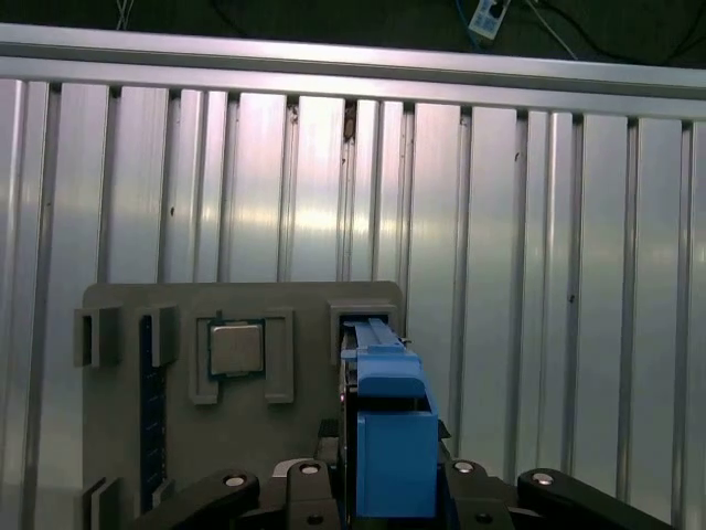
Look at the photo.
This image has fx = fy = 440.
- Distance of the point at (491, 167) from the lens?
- 30.4cm
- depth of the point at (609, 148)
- 30.7cm
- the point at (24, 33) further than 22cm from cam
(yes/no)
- yes
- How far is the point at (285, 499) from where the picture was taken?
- 10.6cm
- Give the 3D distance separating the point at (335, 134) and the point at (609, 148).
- 19.4cm
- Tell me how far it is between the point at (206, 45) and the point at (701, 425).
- 43.2cm
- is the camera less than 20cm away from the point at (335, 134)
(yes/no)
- no
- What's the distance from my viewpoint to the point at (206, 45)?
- 29.6cm
